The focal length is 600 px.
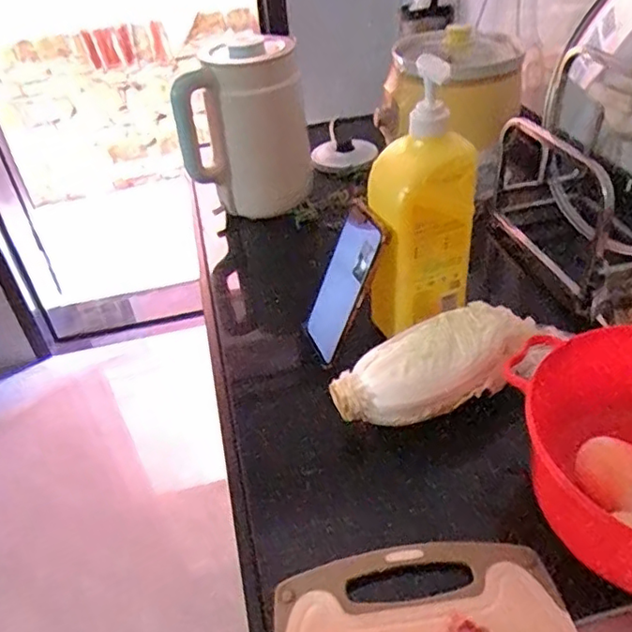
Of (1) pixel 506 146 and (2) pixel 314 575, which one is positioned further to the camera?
(1) pixel 506 146

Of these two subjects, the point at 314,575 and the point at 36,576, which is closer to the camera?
the point at 314,575

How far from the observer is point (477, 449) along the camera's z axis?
0.59m

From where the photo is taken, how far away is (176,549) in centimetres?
145.1

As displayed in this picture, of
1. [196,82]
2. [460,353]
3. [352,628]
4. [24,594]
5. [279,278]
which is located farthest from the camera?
[24,594]

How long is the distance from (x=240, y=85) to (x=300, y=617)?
637 mm

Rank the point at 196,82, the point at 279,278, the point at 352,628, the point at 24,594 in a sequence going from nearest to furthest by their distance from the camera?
the point at 352,628
the point at 196,82
the point at 279,278
the point at 24,594

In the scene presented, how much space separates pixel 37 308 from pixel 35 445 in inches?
23.89

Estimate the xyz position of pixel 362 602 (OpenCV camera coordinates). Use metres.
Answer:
(0.033, 0.206, 0.431)

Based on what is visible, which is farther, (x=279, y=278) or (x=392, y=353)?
(x=279, y=278)

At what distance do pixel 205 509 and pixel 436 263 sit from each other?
1.17 metres

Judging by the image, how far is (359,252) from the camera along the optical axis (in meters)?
0.59

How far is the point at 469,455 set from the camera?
59.5cm

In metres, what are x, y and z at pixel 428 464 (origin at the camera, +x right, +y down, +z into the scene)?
(0.112, 0.147, 0.595)

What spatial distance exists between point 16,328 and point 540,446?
2.12m

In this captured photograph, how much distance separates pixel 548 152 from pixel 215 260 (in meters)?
0.50

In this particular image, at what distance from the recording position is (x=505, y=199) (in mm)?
827

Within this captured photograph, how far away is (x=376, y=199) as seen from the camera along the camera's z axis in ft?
1.83

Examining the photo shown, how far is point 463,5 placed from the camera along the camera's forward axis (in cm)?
119.8

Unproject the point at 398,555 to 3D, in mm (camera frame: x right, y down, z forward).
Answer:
(62, 180, 453)

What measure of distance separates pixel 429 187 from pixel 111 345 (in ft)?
5.38

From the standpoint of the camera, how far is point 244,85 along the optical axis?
2.588 ft

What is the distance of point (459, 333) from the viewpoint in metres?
0.53
